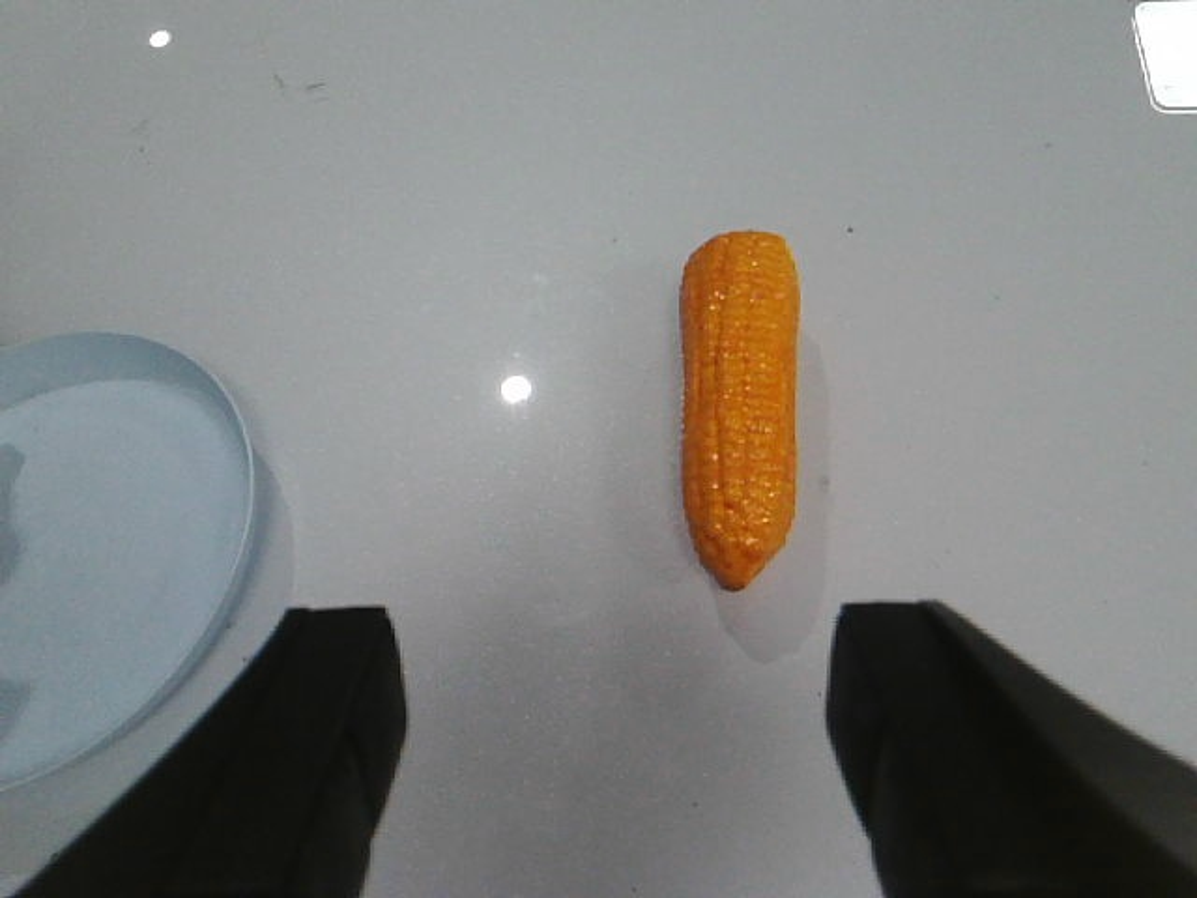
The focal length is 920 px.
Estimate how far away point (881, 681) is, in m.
0.096
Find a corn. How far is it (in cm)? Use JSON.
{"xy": [741, 275], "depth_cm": 32.9}
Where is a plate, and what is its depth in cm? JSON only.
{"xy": [126, 457], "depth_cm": 37.6}
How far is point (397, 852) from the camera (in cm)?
29.5
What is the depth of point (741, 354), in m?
0.315
